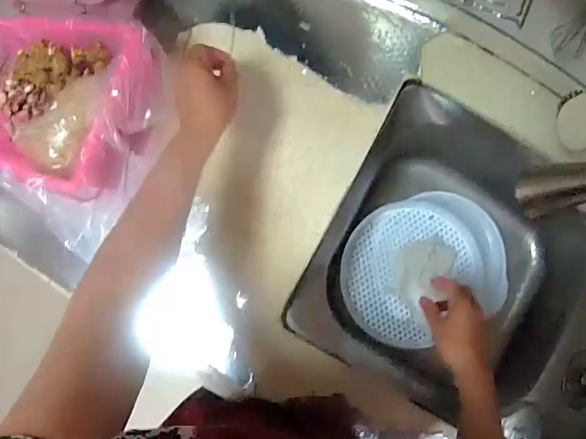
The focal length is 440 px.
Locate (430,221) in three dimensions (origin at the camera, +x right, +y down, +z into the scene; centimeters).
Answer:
(22.3, -0.2, 69.3)

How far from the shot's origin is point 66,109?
18.99 inches

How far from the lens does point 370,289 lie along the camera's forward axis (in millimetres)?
691

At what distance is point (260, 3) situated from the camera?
2.135ft

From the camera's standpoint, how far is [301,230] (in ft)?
1.783

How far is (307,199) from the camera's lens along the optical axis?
549mm

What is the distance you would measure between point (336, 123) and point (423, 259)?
0.806 feet

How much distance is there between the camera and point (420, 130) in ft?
1.959

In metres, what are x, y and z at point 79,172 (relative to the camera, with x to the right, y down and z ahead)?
(-0.244, -0.061, 0.468)

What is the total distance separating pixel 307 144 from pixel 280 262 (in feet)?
0.503

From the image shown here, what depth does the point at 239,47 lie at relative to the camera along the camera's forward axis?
57.5cm

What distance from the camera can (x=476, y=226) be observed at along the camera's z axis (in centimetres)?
68.6

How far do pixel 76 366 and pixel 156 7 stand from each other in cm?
67.6

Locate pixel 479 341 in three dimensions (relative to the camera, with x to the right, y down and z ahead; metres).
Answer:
(0.223, 0.134, 0.473)

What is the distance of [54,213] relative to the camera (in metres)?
0.542
